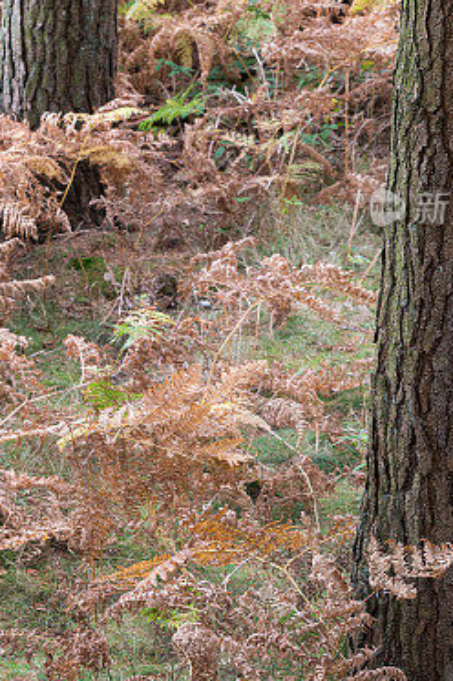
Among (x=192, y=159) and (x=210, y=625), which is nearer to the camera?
(x=210, y=625)

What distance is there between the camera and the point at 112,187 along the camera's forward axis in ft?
40.6

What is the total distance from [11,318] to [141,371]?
130 inches

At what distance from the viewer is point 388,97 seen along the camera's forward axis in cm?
1459

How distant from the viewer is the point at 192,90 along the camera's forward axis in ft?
50.8

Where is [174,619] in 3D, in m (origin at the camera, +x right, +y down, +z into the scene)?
(-0.13, 0.72, 6.75)

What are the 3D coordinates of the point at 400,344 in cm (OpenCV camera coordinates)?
(42, 1, 630)

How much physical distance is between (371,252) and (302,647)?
5667 millimetres

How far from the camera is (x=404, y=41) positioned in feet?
20.3

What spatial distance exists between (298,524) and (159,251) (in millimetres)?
4212

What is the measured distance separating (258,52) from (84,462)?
7823mm

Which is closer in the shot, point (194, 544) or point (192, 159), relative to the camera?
point (194, 544)

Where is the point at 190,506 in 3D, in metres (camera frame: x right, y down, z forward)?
(-0.09, 0.43, 6.78)

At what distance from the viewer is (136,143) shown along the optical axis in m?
12.6

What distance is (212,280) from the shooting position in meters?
9.00

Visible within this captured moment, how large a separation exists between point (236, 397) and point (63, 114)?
16.4 feet

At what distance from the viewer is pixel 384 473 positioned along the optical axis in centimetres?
642

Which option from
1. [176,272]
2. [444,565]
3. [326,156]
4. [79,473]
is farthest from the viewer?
[326,156]

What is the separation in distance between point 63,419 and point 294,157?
6625 millimetres

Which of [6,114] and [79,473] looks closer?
[79,473]

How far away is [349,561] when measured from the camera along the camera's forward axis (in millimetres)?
6922

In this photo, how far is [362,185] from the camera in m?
11.9

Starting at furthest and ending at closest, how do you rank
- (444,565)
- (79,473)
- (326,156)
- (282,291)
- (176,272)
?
1. (326,156)
2. (176,272)
3. (282,291)
4. (79,473)
5. (444,565)
